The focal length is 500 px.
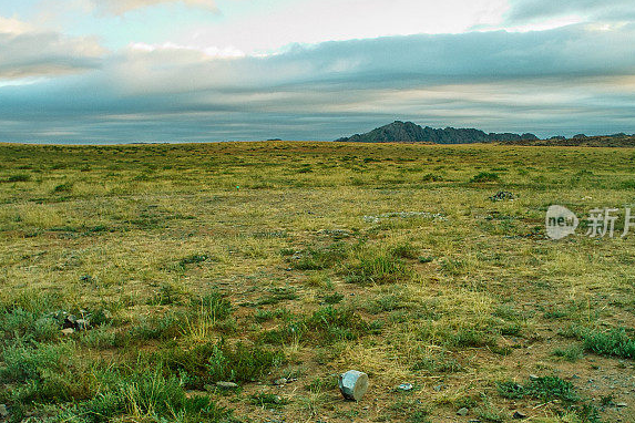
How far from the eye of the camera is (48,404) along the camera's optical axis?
15.4 feet

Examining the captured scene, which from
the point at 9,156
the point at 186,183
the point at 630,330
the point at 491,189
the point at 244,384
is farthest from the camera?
the point at 9,156

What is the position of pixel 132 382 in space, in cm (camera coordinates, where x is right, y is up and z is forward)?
(-176, -164, 487)

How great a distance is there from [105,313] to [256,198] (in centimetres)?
1559

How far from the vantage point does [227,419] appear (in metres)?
4.55

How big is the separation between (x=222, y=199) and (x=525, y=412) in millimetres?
19247

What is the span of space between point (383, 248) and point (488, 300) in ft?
12.1

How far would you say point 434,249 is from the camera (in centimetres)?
1159

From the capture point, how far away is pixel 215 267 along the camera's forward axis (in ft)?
34.1

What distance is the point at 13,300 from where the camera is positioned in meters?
8.02

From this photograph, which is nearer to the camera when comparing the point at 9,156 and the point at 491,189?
the point at 491,189

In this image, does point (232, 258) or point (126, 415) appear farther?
point (232, 258)

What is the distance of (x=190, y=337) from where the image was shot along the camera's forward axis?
6316 millimetres

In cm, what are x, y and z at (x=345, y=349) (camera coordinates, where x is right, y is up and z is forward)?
(34, -168, 604)

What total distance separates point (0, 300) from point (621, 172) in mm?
42814

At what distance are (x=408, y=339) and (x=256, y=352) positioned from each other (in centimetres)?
193

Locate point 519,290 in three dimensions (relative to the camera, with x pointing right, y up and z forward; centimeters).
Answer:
(350, -138, 845)

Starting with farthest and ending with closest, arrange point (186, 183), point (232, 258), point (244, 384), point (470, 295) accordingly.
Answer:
point (186, 183), point (232, 258), point (470, 295), point (244, 384)

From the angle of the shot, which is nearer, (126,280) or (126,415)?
(126,415)

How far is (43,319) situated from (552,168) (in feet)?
140

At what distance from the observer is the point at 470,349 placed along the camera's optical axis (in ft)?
19.8

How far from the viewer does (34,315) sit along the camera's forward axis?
7.36 m

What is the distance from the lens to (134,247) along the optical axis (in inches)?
491
